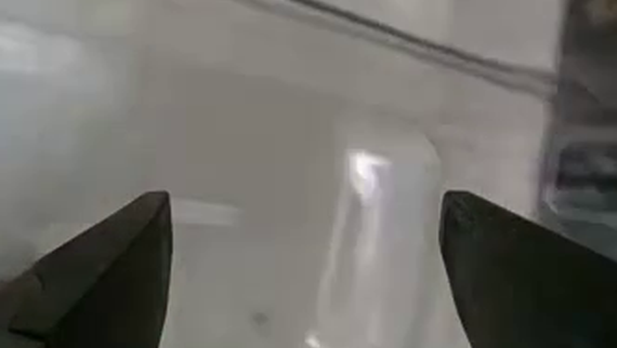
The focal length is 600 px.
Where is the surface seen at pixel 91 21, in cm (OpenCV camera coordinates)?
(-8.0, -5.6, 21.2)

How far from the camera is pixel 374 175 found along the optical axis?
0.279m

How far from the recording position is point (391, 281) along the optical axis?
29.0cm

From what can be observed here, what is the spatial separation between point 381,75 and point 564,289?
8.23 inches

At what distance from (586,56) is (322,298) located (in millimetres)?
199

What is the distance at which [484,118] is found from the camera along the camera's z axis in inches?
12.10

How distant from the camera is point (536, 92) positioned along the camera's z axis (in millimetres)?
323

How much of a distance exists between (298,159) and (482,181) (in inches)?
4.13

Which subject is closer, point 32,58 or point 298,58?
point 32,58

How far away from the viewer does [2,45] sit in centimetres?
19.8

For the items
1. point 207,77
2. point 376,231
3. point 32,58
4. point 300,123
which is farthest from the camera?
point 376,231

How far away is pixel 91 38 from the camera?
21.3cm

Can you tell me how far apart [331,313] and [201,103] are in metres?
0.111

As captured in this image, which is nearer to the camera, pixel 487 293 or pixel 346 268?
pixel 487 293

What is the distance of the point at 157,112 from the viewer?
0.228 meters

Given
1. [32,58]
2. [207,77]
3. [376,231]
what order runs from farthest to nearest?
[376,231], [207,77], [32,58]

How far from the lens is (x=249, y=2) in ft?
0.790

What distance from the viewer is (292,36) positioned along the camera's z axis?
0.826 ft

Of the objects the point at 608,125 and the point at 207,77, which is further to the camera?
the point at 608,125

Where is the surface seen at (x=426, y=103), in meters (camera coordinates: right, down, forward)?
(0.055, -0.034, 0.290)

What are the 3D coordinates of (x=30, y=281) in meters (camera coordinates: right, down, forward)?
(-0.033, 0.013, 0.071)

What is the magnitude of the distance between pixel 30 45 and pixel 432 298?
214mm

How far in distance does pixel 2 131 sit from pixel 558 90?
274mm
